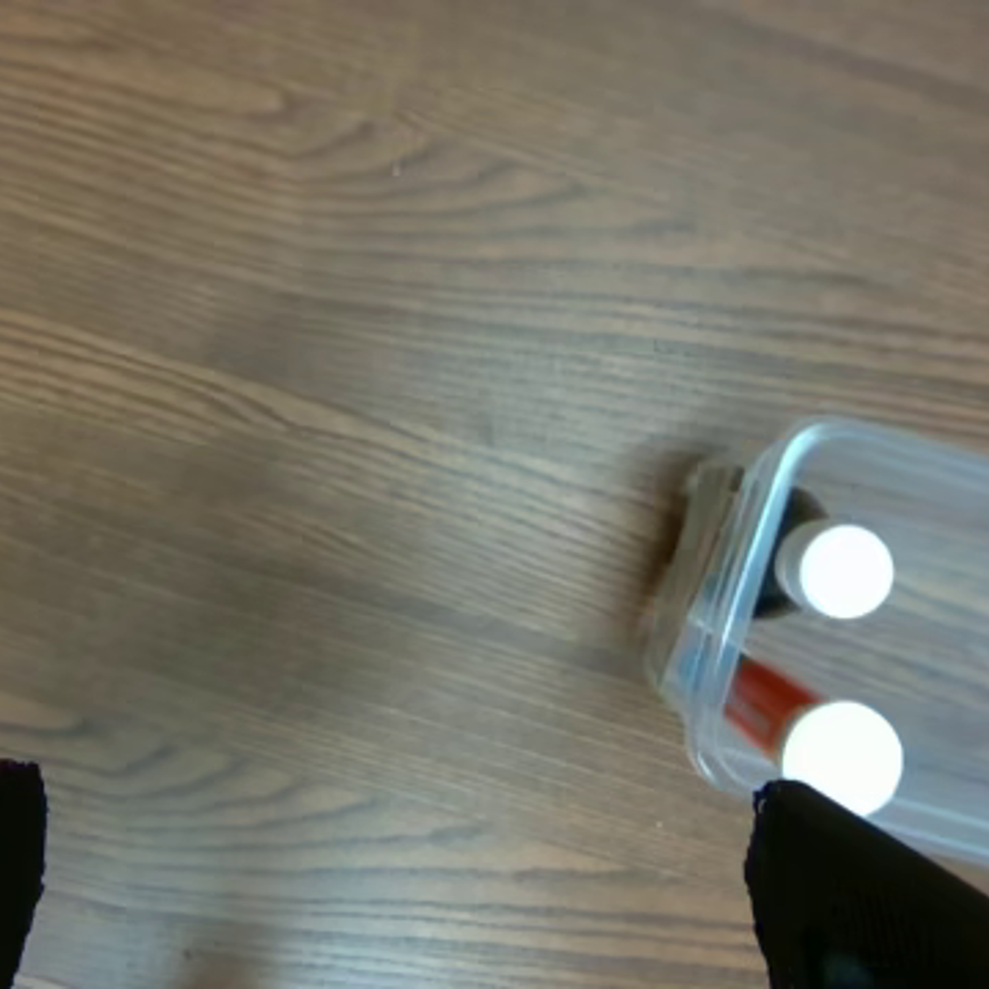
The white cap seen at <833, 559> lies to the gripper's right.
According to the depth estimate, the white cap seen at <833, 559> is twenty-eight centimetres from the camera.
